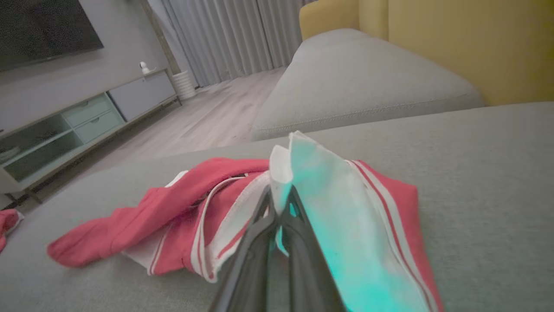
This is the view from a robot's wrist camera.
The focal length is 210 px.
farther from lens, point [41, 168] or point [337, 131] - point [41, 168]
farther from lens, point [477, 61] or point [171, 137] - point [171, 137]
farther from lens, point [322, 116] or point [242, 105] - point [242, 105]
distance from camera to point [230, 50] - 11.2 feet
